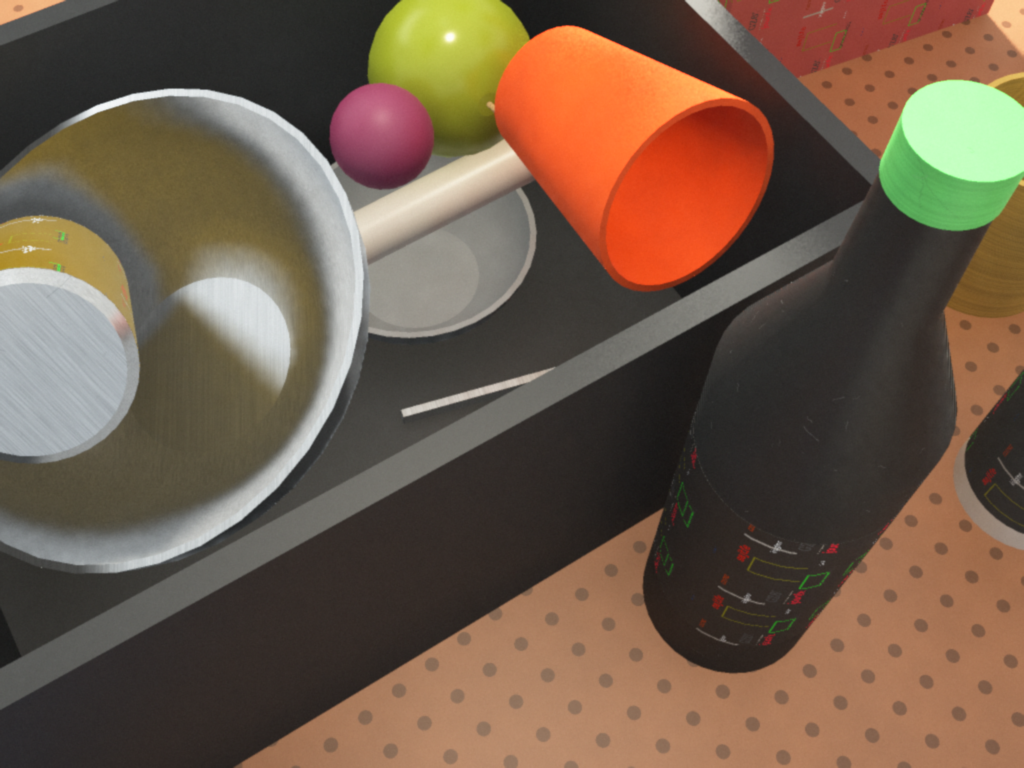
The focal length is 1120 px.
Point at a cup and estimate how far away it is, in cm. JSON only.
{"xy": [598, 131], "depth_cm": 40.3}
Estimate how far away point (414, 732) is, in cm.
47.6
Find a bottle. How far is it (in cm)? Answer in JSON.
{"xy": [831, 396], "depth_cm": 31.0}
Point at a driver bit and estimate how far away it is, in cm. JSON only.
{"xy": [466, 398], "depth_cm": 54.6}
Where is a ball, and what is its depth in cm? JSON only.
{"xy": [381, 136], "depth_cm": 44.0}
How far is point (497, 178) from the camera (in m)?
0.510
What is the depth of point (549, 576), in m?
0.511
